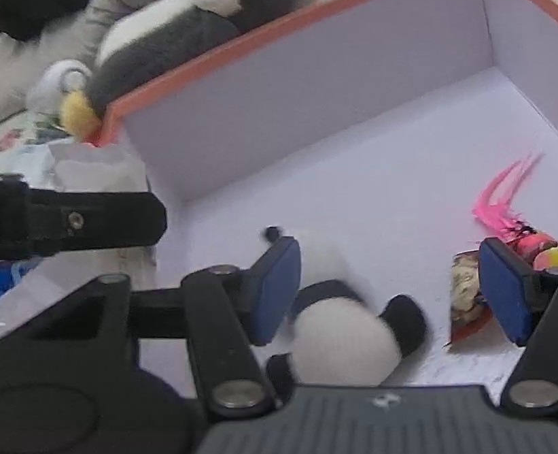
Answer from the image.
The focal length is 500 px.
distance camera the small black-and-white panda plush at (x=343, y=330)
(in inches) Roughly 10.6 in from the viewpoint.
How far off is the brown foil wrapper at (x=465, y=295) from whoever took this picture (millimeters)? It's about 267 mm away.
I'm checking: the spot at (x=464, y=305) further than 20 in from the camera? no
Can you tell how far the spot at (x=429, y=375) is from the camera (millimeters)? Estimated at 279 mm.
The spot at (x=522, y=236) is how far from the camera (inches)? Its depth is about 10.8 in.
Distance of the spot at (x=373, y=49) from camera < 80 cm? yes
